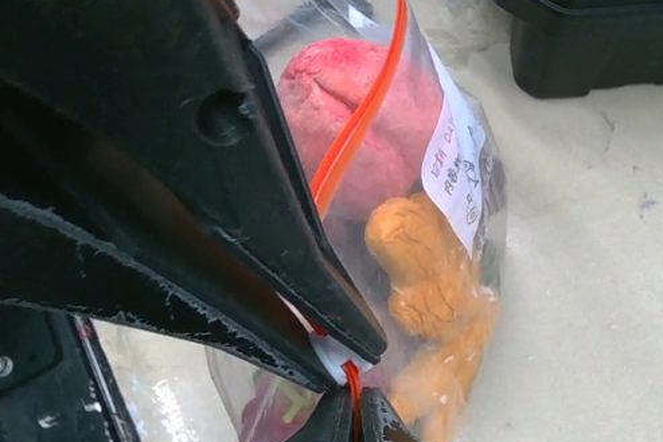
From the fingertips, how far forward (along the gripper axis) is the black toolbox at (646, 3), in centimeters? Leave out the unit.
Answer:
25.0
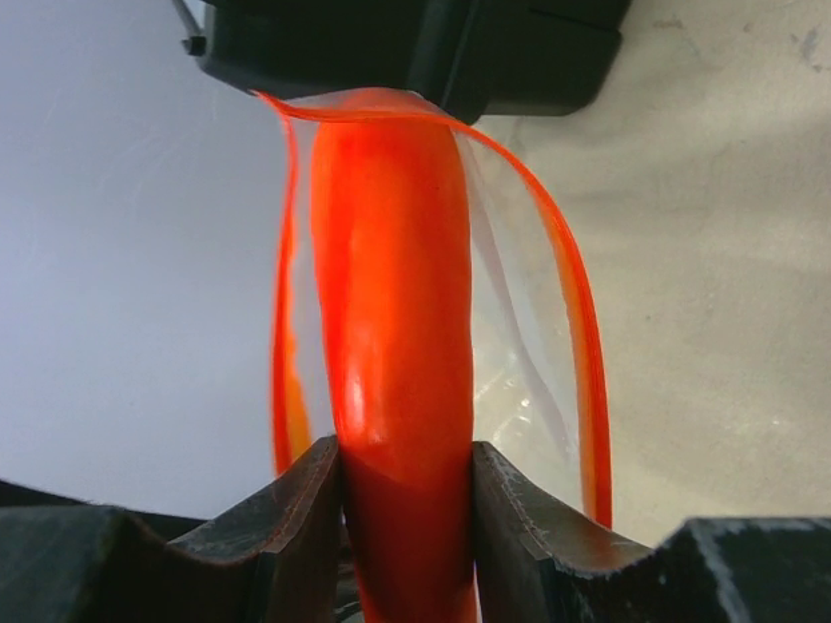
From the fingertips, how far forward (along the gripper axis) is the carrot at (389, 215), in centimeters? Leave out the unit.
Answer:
2.1
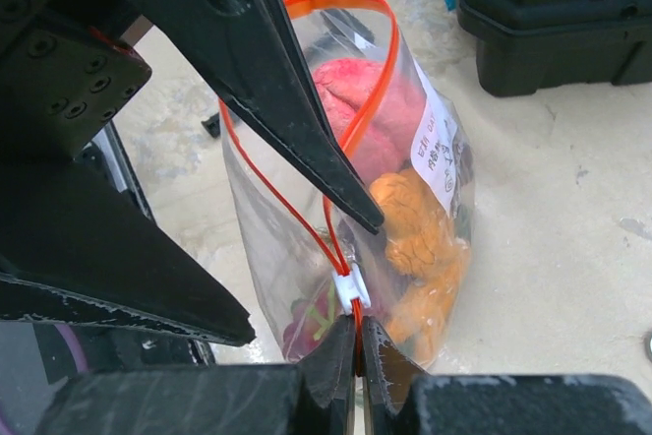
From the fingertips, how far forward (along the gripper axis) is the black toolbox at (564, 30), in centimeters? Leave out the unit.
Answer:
24.6
